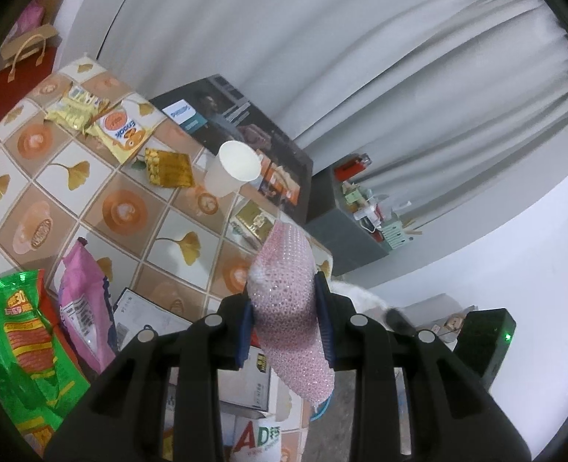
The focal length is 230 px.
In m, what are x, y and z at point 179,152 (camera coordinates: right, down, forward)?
(-0.182, -0.135, 0.348)

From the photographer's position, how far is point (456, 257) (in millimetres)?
1050

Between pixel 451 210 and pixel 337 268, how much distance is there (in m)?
0.836

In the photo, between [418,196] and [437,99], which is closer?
[437,99]

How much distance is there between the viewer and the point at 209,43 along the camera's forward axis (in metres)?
0.648

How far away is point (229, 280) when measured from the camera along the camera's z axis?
33.0cm

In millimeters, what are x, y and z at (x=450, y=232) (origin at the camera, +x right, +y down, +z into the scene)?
(990, 17, 1089)

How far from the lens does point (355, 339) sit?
0.070 m

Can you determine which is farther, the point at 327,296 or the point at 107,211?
the point at 107,211

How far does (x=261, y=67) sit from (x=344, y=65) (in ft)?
1.110

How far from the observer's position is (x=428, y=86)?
2.091 feet

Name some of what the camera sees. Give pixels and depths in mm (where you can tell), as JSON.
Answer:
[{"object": "pink bubble-wrap bag", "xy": [286, 269], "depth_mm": 97}, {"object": "white paper cup", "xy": [233, 169], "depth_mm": 313}, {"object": "tiled table", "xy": [113, 210], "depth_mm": 233}, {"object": "pink pouch", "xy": [83, 302]}, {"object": "green snack bag", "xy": [21, 339]}, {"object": "gold box", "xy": [255, 219], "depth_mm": 384}]

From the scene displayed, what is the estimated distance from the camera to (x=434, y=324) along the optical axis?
119.7 centimetres

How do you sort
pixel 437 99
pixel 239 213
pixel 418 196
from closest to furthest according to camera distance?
pixel 239 213
pixel 437 99
pixel 418 196

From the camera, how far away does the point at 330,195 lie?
993 mm

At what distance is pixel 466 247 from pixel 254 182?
47.49 inches

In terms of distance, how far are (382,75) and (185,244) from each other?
87.1 centimetres

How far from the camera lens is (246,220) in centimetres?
37.0
